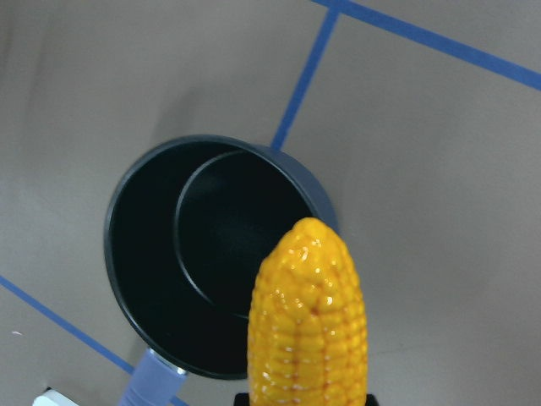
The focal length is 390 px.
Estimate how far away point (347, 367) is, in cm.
13.2
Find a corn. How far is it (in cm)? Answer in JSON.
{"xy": [307, 326], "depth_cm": 12.8}
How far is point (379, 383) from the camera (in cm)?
33.2
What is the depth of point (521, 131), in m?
0.277
